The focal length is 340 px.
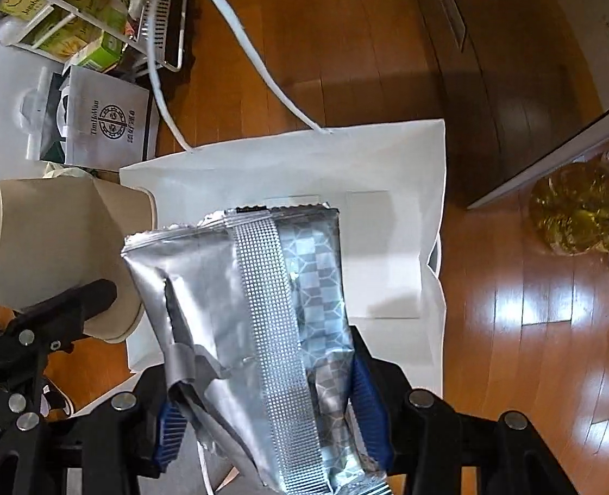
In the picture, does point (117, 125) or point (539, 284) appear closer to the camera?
point (539, 284)

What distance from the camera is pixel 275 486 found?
79mm

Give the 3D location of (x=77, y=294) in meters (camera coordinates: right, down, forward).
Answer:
(-0.090, 0.019, 0.111)

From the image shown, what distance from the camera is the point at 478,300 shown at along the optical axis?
0.636 meters

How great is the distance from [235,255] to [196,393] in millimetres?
40

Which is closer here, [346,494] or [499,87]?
[346,494]

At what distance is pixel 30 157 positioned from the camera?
0.527 m

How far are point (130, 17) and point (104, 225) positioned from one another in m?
0.815

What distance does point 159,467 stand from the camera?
5.8 centimetres

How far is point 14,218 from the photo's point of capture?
93mm

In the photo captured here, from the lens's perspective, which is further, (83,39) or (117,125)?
(117,125)

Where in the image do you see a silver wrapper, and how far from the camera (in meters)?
(256, 326), 0.086 meters

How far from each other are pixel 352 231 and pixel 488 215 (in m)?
0.398

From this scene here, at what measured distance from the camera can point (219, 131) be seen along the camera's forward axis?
804 millimetres

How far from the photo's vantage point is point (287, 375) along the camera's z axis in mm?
86

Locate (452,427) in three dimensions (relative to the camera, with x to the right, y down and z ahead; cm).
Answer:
(3.6, 4.2, 6.5)

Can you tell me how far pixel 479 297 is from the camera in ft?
2.085

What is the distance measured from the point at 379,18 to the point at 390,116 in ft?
0.928
